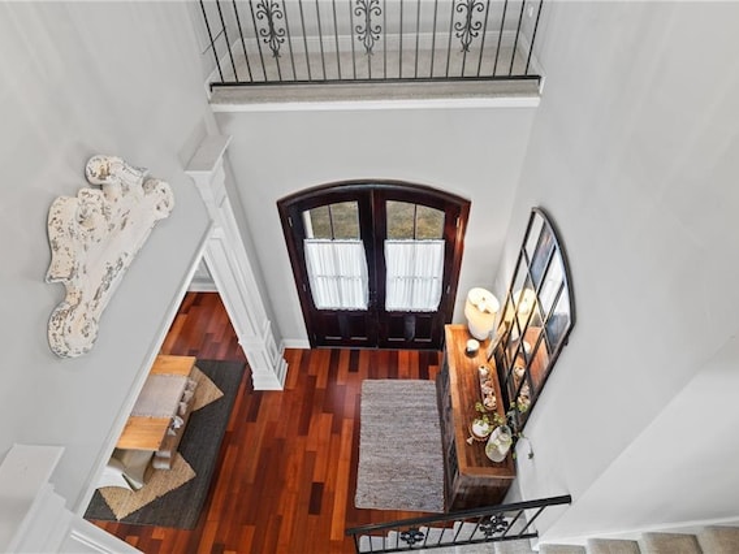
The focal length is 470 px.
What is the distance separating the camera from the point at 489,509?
9.57 ft

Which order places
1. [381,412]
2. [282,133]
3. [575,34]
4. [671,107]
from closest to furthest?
[671,107]
[575,34]
[282,133]
[381,412]

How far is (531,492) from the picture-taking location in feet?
11.4

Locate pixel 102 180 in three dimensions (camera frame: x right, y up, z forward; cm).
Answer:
(-130, 47, 225)

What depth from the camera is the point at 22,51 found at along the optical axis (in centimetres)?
187

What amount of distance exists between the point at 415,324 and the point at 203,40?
354 centimetres

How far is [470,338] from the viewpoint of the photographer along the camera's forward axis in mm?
4603

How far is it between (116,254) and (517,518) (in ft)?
10.2

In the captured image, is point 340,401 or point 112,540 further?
point 340,401

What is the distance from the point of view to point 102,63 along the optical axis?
231cm

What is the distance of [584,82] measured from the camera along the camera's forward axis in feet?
8.81

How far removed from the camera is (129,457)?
4.56 metres

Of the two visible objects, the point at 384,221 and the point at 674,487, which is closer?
the point at 674,487

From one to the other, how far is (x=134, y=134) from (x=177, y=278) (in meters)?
0.98

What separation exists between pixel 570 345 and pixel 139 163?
2.74 meters

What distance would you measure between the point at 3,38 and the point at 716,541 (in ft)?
14.2

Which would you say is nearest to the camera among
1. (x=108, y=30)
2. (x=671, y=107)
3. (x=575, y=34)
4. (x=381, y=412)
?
(x=671, y=107)

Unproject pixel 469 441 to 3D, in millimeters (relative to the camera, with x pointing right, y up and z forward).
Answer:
(823, -1364, 3900)

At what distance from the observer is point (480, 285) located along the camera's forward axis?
499 cm

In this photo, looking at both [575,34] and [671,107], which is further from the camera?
[575,34]

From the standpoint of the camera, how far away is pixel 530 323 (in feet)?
11.4

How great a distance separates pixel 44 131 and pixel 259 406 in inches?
154

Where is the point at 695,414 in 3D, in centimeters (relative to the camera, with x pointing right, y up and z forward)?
(133, -56, 194)
